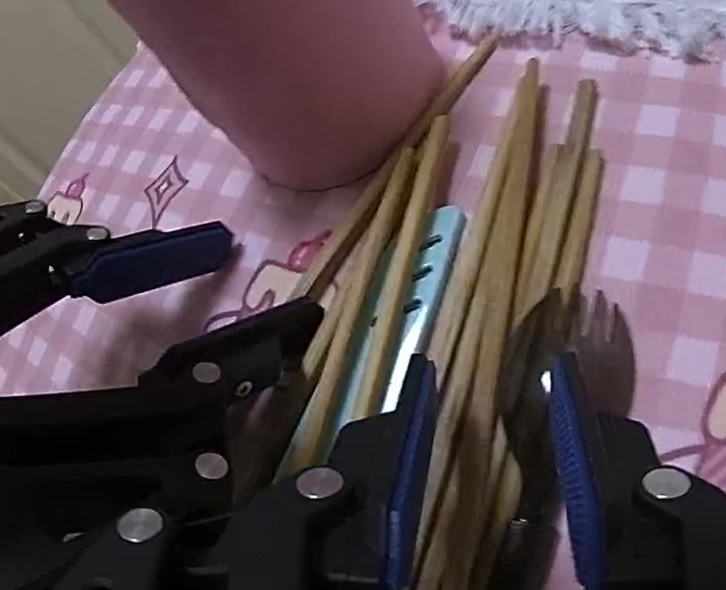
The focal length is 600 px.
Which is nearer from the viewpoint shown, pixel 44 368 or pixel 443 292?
pixel 443 292

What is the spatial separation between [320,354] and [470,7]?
0.138 metres

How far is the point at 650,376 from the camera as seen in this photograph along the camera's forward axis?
135 millimetres

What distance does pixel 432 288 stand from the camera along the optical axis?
16.6 cm

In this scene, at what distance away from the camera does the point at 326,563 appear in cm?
7.3

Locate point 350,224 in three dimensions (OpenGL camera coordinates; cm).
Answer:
(-0.4, 2.2, -18.7)

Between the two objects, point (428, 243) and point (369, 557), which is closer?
point (369, 557)

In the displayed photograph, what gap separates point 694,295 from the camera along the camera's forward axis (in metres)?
0.136

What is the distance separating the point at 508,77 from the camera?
0.190m

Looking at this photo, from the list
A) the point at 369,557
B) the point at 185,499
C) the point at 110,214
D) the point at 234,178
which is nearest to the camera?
the point at 369,557

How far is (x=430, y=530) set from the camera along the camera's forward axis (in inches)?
5.42

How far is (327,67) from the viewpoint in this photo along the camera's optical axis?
15.9 cm

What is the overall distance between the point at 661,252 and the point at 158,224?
0.613ft

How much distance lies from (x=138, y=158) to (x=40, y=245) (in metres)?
0.108

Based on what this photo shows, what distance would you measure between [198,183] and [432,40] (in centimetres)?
10.9

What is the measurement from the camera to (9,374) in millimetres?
243

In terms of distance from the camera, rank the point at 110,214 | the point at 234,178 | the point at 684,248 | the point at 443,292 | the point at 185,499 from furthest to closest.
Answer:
the point at 110,214, the point at 234,178, the point at 443,292, the point at 684,248, the point at 185,499

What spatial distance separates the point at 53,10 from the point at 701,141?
1.095m

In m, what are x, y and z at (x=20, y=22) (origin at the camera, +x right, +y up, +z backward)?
(-0.650, 0.449, -0.868)

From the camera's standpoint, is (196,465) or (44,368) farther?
(44,368)

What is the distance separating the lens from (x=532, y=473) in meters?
0.135

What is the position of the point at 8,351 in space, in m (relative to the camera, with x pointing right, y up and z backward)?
(-0.173, -0.032, -0.250)

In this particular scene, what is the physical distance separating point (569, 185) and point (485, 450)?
3.08 inches
